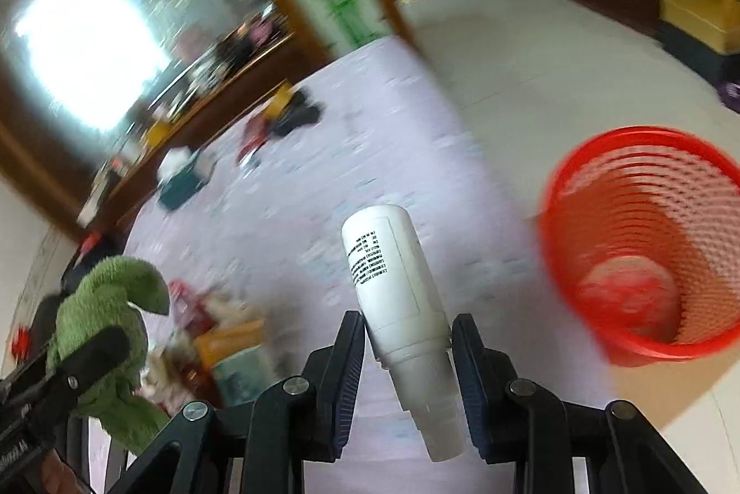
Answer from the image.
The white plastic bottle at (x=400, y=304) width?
Roughly 25 millimeters.
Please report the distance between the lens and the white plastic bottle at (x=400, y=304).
Roughly 103 millimeters.
